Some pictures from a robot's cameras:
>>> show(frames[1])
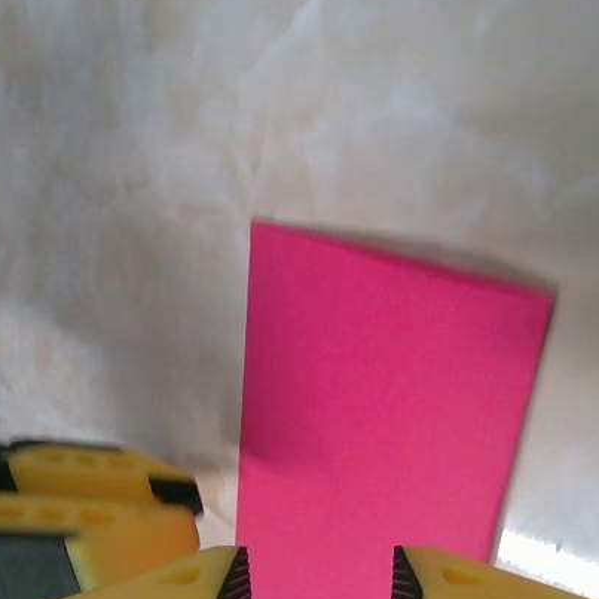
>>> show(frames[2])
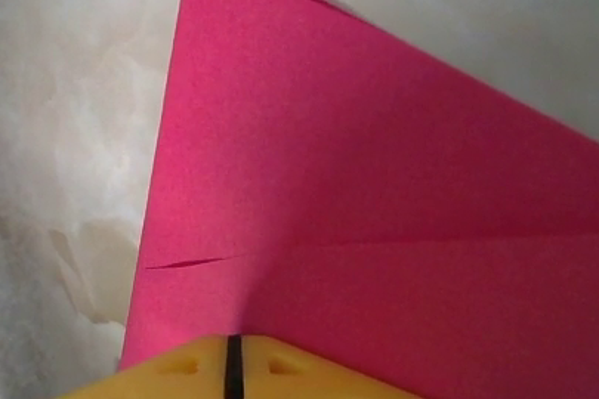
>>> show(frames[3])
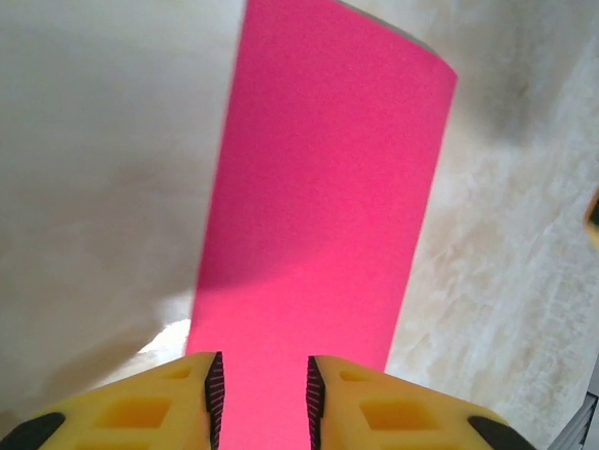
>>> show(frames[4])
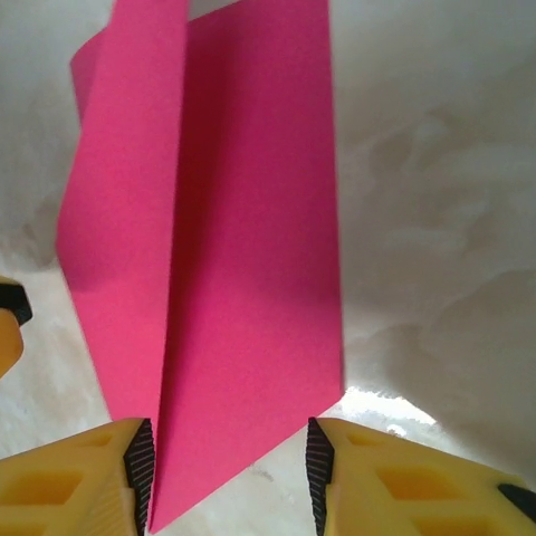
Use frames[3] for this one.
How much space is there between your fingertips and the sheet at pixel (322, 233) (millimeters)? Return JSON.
{"value_mm": 51}

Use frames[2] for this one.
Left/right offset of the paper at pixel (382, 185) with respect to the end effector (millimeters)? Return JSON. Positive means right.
{"right_mm": 17}

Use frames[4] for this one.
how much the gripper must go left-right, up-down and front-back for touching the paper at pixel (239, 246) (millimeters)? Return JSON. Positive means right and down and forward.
{"right_mm": 3, "down_mm": -26, "forward_mm": 44}

